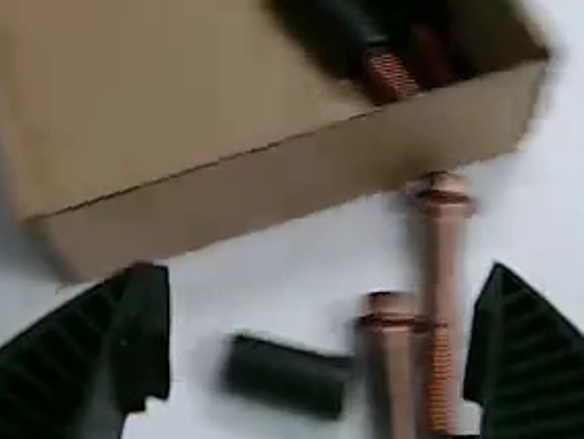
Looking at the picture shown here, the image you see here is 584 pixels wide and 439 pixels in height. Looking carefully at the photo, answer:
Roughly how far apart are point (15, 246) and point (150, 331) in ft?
0.570

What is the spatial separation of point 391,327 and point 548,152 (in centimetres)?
8.4

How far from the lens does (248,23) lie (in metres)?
0.315

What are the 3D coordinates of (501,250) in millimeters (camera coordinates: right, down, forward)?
(62, 9, 282)

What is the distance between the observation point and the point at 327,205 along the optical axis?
28.5cm

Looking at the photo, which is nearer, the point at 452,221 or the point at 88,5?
the point at 452,221

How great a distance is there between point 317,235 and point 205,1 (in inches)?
3.83

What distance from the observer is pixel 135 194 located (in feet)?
0.772

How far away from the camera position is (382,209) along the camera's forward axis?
0.944 feet

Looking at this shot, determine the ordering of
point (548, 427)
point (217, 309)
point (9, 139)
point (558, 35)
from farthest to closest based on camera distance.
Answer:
1. point (558, 35)
2. point (217, 309)
3. point (9, 139)
4. point (548, 427)

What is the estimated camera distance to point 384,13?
0.984 ft

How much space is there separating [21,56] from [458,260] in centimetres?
16.2

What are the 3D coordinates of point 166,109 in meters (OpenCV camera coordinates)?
(-0.041, -0.036, 0.300)

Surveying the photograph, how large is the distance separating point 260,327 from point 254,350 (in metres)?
0.021

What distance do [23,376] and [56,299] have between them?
0.175 m

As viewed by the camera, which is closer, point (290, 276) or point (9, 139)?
point (9, 139)

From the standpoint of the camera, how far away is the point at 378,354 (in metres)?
0.258

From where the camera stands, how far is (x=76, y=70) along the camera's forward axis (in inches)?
12.12

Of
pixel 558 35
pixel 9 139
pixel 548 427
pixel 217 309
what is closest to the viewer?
pixel 548 427

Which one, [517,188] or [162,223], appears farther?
[517,188]

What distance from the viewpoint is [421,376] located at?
26.2 cm

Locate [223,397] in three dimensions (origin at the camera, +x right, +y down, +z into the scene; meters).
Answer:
(-0.019, 0.050, 0.263)

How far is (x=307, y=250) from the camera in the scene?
0.282m
